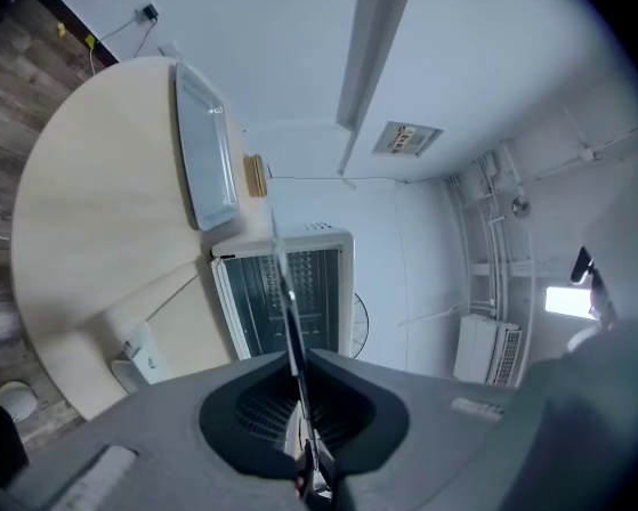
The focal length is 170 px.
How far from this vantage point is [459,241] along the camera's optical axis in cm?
206.8

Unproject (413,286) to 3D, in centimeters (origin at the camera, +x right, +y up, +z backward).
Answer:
(116.6, -37.2, -198.7)

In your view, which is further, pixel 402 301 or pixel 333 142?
pixel 402 301

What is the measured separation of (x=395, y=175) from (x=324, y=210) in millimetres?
1007

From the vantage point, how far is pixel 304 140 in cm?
137.9

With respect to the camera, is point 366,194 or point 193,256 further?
point 366,194

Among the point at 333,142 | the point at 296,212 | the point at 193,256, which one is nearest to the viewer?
the point at 193,256

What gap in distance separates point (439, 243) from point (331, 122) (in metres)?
1.91

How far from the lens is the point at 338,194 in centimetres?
196.0

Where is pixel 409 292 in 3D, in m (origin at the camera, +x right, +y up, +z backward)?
(1.103, -0.439, -1.976)

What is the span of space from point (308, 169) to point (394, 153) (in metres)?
0.91

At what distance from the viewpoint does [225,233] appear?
387 mm

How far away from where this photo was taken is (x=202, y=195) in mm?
289

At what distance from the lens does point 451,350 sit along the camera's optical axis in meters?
1.95

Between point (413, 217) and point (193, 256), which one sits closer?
point (193, 256)

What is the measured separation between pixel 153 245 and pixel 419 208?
8.237 ft

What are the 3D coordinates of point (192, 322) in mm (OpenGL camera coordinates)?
(-200, -106, -219)

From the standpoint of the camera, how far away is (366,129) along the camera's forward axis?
1209 mm

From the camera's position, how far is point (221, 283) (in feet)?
0.94

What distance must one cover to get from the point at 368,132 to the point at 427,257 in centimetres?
159.6

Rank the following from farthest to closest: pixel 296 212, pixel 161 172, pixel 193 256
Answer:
pixel 296 212 → pixel 193 256 → pixel 161 172

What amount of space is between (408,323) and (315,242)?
217.0 cm

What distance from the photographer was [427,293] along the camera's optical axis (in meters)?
1.99
